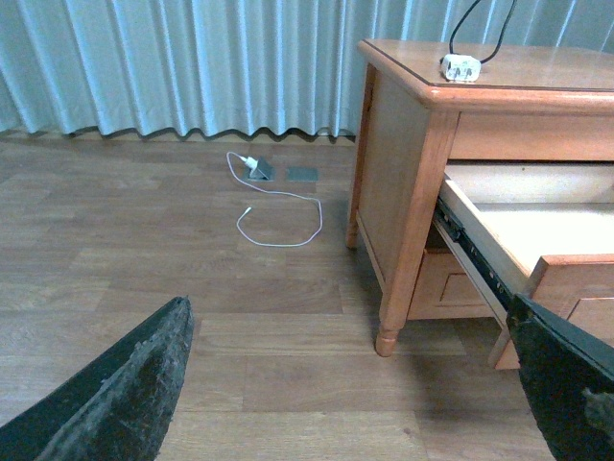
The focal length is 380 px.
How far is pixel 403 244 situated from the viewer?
0.57 meters

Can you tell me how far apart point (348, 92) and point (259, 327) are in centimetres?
115.3

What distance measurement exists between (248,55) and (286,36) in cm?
16.3

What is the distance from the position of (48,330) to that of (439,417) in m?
0.77

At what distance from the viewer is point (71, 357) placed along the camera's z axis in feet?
2.36

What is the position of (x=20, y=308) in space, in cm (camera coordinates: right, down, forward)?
(-62.1, 15.8, 82.3)

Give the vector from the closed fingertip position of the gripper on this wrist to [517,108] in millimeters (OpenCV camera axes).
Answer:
(241, -172, 347)

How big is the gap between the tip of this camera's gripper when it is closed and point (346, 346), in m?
0.69

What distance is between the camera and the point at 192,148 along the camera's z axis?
1.61 metres

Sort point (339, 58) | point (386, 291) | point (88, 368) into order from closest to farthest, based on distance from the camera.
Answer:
1. point (88, 368)
2. point (386, 291)
3. point (339, 58)

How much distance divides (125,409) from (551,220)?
0.65 meters

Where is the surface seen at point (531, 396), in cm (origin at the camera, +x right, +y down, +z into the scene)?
(5.2, 3.7, 8.8)

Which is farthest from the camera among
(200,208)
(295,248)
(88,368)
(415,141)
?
(200,208)

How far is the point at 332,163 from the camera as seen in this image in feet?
4.96

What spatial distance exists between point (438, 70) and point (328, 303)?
532 millimetres

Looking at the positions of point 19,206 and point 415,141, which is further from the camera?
point 19,206

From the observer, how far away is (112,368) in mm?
71

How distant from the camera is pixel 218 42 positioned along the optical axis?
1475 mm

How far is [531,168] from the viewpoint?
0.57 m

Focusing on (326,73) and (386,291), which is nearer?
(386,291)

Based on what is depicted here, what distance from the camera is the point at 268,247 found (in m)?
1.04

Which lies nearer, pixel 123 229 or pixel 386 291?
pixel 386 291

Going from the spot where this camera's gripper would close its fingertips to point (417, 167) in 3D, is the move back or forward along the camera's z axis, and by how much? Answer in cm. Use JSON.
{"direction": "forward", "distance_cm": 39.9}

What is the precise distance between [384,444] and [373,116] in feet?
1.92

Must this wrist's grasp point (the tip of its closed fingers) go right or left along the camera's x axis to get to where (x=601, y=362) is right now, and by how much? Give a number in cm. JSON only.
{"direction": "right", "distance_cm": 4.7}

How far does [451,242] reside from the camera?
50.5 cm

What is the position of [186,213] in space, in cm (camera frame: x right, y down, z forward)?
(-36.6, -6.7, 116.6)
